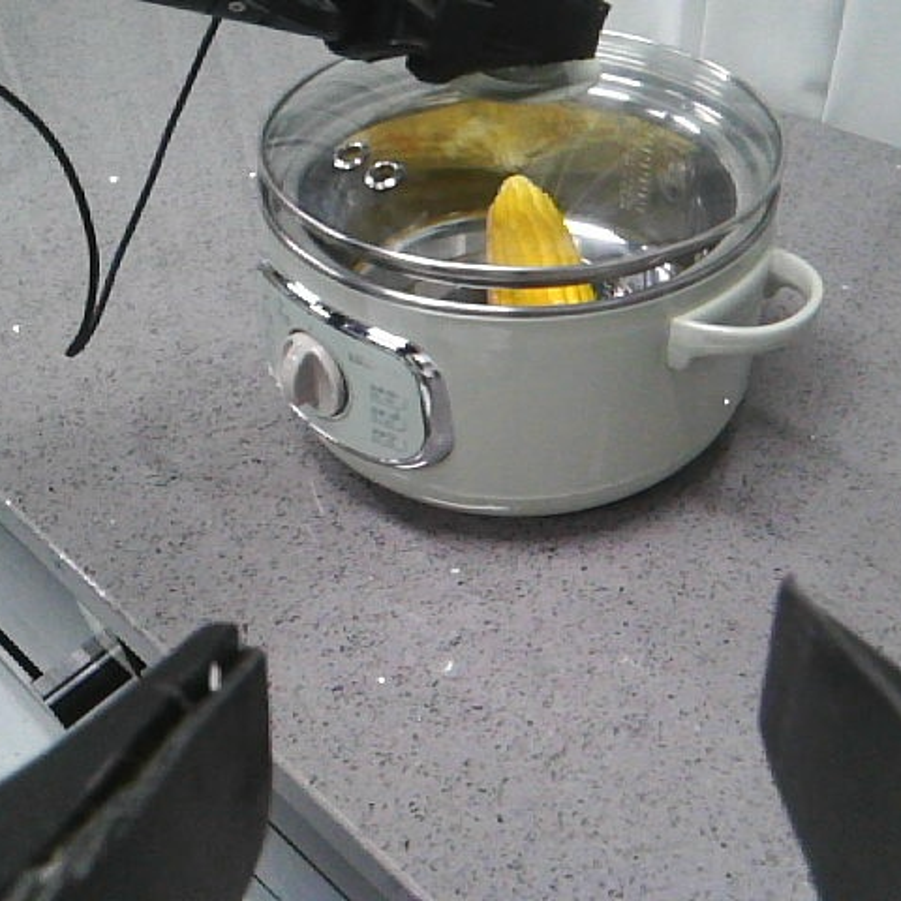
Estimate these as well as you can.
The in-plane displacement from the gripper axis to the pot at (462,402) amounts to 0.017 meters to the left and 0.049 meters down.
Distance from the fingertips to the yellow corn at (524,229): 0.368 meters.
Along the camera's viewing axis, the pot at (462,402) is 0.370 meters out.
